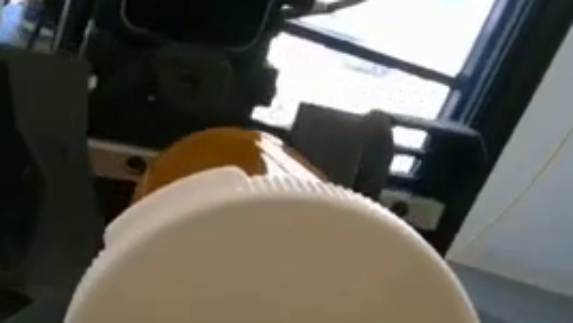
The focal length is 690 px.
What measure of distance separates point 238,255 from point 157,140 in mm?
135

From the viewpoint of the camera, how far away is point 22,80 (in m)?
0.16

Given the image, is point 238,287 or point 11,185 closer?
point 238,287

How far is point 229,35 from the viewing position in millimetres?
209

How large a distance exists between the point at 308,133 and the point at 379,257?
12.3 centimetres

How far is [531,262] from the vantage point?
12.457 feet

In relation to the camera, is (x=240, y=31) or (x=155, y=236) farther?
(x=240, y=31)

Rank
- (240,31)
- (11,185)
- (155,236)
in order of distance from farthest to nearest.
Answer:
(240,31) → (11,185) → (155,236)

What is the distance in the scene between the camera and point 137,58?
19.8 cm

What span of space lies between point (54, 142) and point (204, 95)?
5.4 centimetres

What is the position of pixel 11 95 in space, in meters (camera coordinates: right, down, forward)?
(-0.067, -0.016, 0.160)

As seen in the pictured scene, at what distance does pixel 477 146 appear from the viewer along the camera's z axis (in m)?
0.23

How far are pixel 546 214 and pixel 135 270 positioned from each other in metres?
3.89

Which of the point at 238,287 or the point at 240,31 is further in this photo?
the point at 240,31

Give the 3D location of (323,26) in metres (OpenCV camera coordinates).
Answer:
(0.181, -0.725, 3.847)

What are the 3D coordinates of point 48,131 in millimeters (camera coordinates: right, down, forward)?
(-58, -7, 160)

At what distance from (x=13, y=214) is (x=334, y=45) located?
12.401ft

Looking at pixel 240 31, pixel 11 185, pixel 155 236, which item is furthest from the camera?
pixel 240 31

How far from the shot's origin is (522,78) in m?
0.66

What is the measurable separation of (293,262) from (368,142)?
0.13m

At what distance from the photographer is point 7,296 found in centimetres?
74.2

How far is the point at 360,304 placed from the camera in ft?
0.23

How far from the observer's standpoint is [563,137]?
3618 mm
